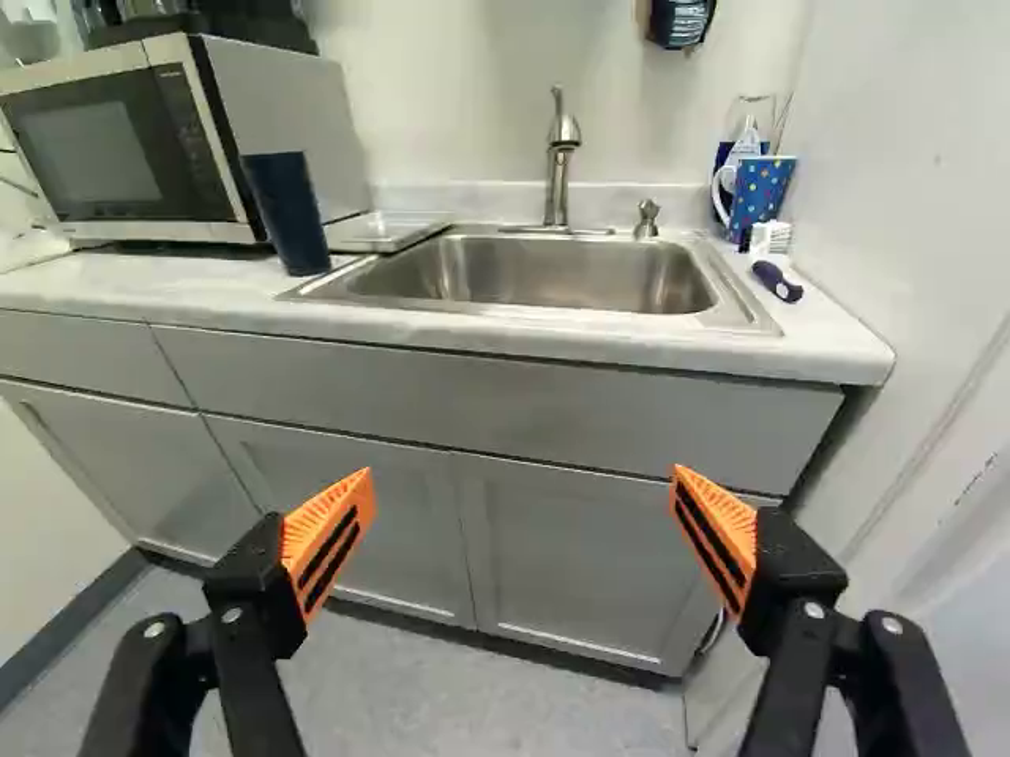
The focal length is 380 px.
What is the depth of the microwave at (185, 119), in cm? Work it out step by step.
Actual size ≈ 32.3 cm
Endpoints: (185, 33), (185, 242)
Size in the image = 242 - 33 = 209 px
Distance = focal length × actual size / size in the image = 380 × 32.3 / 209 = 58.7 cm
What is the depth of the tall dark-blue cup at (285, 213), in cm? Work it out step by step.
Actual size ≈ 7.5 cm
Endpoints: (264, 219), (316, 205)
Size in the image = √((316 - 264)² + (219 - 205)²) = 54 px
Distance = focal length × actual size / size in the image = 380 × 7.5 / 54 = 52.8 cm
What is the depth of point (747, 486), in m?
0.477
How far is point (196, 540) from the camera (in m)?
0.948
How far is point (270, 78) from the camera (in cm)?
62.7
